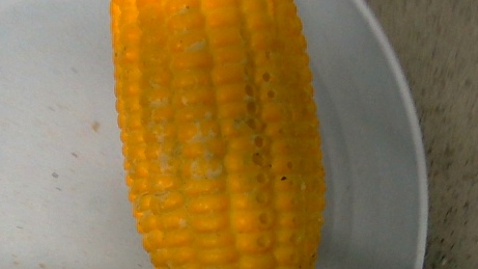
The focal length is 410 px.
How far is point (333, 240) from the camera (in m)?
0.150
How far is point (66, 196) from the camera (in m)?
0.149
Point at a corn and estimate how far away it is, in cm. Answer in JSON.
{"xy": [215, 85], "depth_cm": 8.1}
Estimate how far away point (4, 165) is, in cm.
14.8
